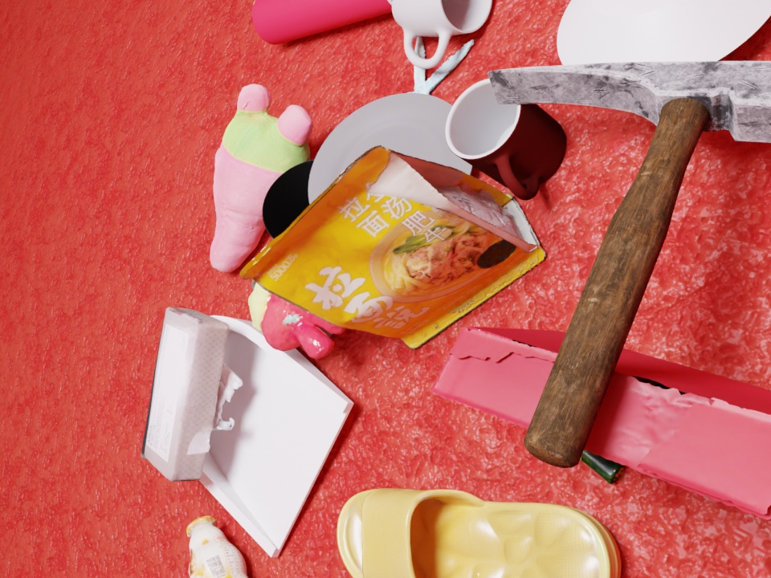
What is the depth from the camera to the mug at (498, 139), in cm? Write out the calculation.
Opposite edges: (454, 102), (556, 171)
Physical span across the view ≈ 10.7 cm
Span in pixels = √((556 − 454)² + (171 − 102)²) = 123 px
Focal length ≈ 740 px
Distance from the camera = focal length × physical span / span in pixels = 740 × 10.7 / 123 = 64.4 cm
